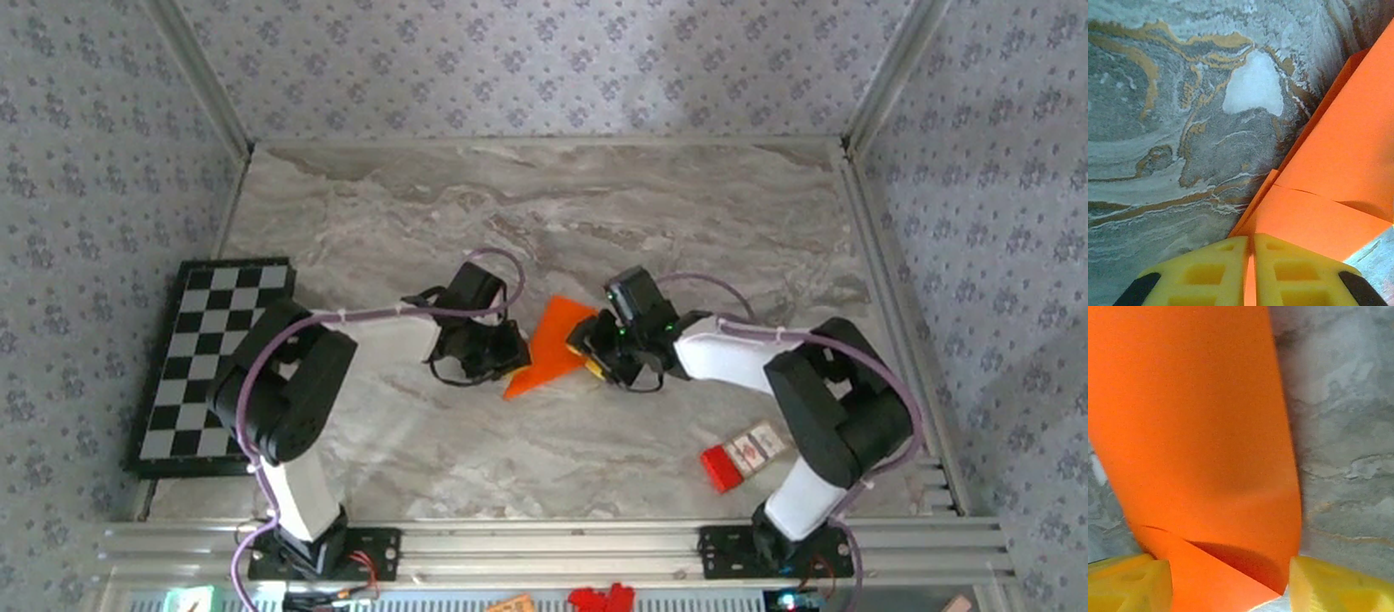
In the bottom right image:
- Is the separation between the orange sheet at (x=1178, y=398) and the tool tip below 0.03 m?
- nope
